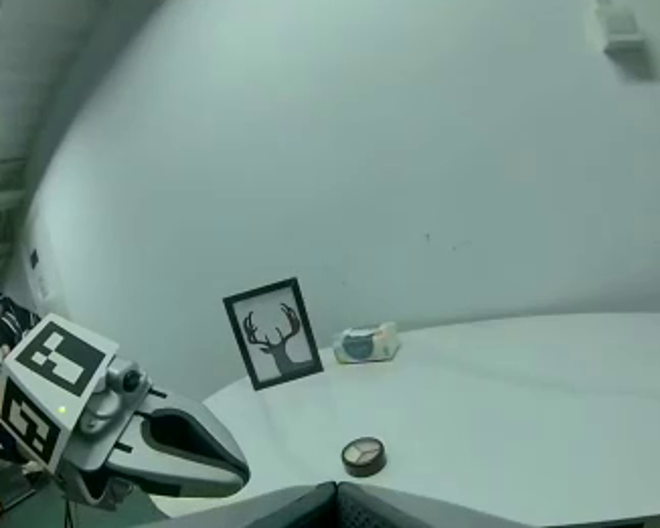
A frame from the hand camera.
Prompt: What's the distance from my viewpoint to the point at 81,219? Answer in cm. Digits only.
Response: 157.6

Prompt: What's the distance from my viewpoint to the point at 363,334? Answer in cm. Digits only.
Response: 58.9

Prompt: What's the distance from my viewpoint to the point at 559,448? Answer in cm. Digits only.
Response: 21.8

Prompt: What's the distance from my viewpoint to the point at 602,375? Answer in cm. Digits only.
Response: 30.6

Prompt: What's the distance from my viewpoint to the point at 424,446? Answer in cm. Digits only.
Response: 29.0

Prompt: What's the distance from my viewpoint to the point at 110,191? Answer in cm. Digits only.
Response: 135.4

